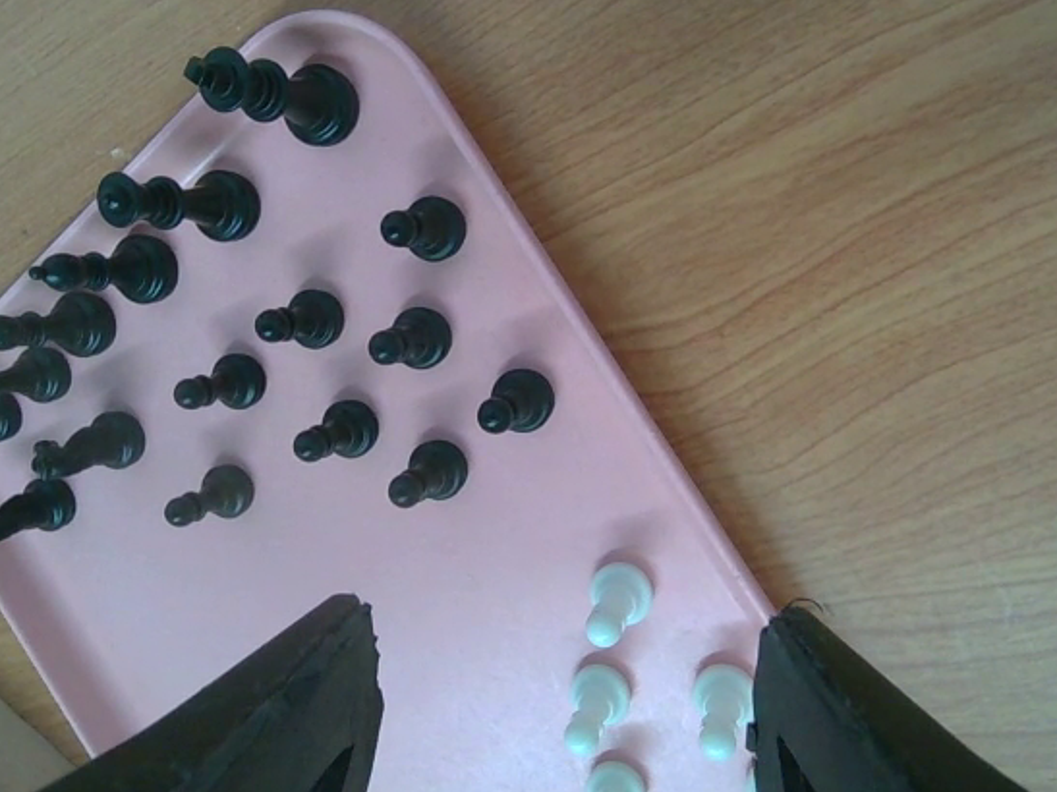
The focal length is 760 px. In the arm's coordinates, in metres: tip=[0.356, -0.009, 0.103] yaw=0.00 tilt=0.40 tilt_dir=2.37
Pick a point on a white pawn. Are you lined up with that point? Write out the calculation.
White pawn: at (623, 592)
Spot straight below the gripper: (679, 469)
Error right in the picture: about -0.014 m
Error up in the picture: about -0.033 m
Picture right, in the arm's axes = (cos(yaw), sin(yaw)) = (cos(0.00), sin(0.00)) = (1.000, 0.000)
Picture up, in the arm's axes = (-sin(yaw), cos(yaw)) = (0.000, 1.000)
Move = error right * picture right + error up * picture up = -0.014 * (1.000, 0.000) + (-0.033) * (0.000, 1.000) = (-0.014, -0.033) m
Target = tip + move = (0.356, -0.009) + (-0.014, -0.033) = (0.342, -0.042) m
Distance to move = sqrt((-0.014)^2 + (-0.033)^2) = 0.036 m
Lined up (within 0.02 m)? 0.036 >= 0.02, so no
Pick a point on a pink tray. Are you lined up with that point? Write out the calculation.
Pink tray: at (132, 609)
Spot straight below the gripper: (679, 469)
Error right in the picture: about -0.178 m
Error up in the picture: about -0.066 m
Picture right, in the arm's axes = (cos(yaw), sin(yaw)) = (cos(0.00), sin(0.00)) = (1.000, 0.000)
Picture up, in the arm's axes = (-sin(yaw), cos(yaw)) = (0.000, 1.000)
Move = error right * picture right + error up * picture up = -0.178 * (1.000, 0.000) + (-0.066) * (0.000, 1.000) = (-0.178, -0.066) m
Target = tip + move = (0.356, -0.009) + (-0.178, -0.066) = (0.178, -0.075) m
Distance to move = sqrt((-0.178)^2 + (-0.066)^2) = 0.190 m
Lined up (within 0.02 m)? 0.190 >= 0.02, so no
